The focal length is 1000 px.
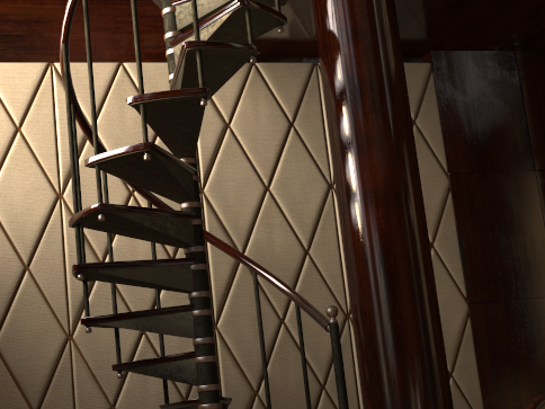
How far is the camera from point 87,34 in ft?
11.5

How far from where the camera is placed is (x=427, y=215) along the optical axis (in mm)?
4598

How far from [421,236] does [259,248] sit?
0.98 metres

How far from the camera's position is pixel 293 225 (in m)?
4.40

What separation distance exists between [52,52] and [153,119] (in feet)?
3.65

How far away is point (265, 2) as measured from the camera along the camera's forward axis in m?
3.87

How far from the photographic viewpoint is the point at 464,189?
468 cm

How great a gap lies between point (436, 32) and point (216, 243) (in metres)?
1.45

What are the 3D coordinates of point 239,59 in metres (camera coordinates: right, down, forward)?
(-0.12, -0.51, 3.50)

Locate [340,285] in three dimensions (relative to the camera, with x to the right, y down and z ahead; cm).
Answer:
(30, 36, 440)

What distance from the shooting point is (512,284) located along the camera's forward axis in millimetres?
4641

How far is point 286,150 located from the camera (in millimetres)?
4466

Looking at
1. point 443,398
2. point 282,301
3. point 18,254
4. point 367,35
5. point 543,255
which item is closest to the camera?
point 443,398

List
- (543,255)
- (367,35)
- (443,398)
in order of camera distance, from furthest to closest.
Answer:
(543,255)
(367,35)
(443,398)

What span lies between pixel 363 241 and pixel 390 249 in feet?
0.33

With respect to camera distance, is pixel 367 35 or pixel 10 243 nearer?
pixel 367 35

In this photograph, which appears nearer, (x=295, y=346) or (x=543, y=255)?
(x=295, y=346)

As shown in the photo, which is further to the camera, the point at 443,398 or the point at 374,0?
the point at 374,0

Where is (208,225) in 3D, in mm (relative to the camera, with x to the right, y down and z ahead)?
(-273, 92, 4275)

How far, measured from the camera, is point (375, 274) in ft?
11.4

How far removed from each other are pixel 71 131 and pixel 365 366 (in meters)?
1.34

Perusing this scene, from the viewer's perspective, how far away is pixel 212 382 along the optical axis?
11.6 feet

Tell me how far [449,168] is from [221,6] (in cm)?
150
